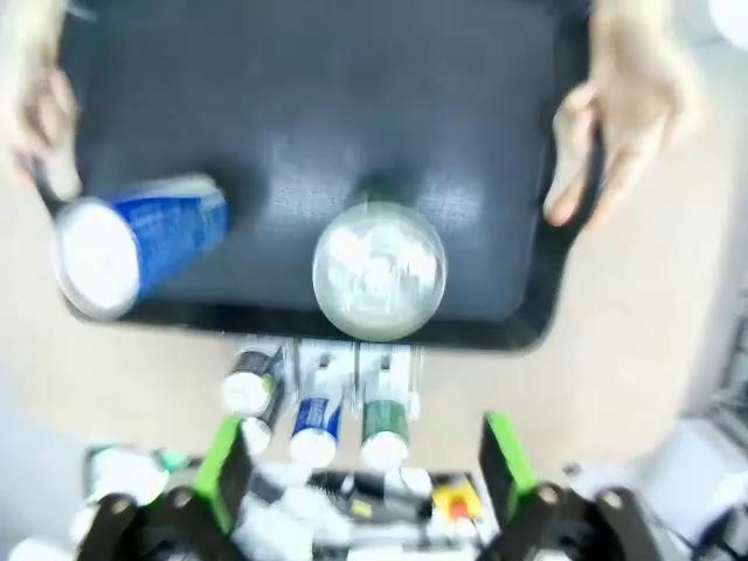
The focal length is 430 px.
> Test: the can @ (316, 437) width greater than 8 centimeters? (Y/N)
N
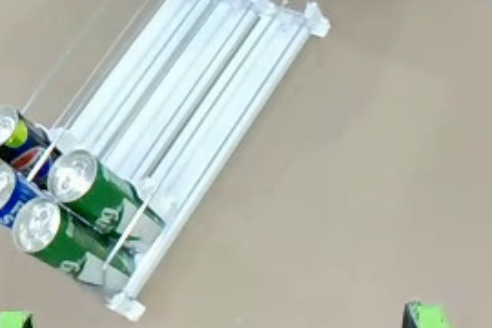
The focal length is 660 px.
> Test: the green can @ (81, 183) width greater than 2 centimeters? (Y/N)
Y
